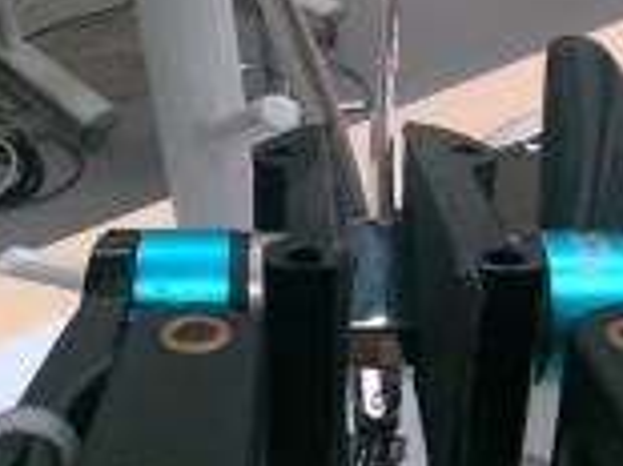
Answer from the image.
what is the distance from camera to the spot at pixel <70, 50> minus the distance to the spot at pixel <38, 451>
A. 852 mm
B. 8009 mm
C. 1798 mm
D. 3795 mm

C.

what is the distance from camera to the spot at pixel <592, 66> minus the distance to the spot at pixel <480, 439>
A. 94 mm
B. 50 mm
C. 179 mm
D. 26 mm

C.

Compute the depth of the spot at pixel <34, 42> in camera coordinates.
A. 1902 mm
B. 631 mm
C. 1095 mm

A.

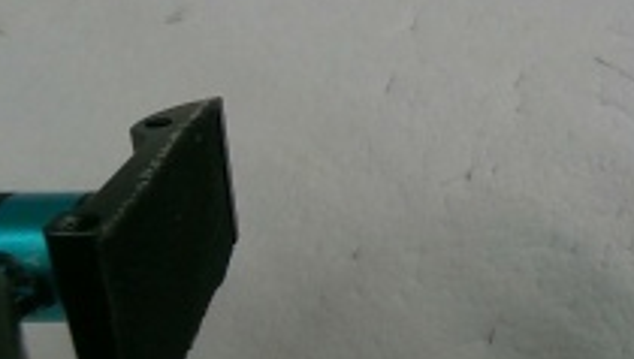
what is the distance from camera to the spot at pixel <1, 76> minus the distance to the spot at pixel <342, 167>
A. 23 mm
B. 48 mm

A.

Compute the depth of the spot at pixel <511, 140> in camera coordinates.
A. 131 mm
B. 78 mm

A.

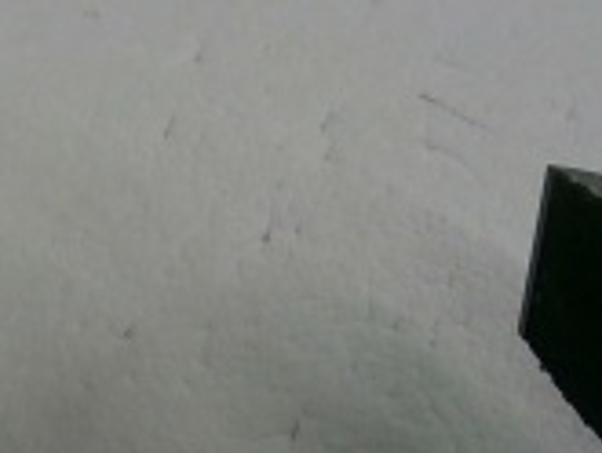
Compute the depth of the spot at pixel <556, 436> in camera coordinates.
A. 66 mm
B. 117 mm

B.

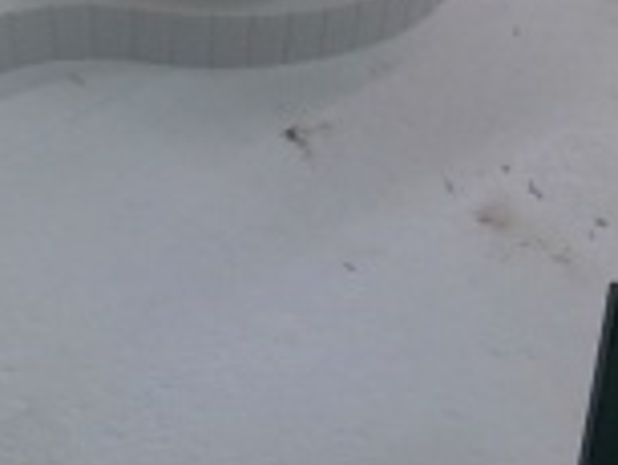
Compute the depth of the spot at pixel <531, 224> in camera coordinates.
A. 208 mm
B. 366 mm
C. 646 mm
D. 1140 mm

A.

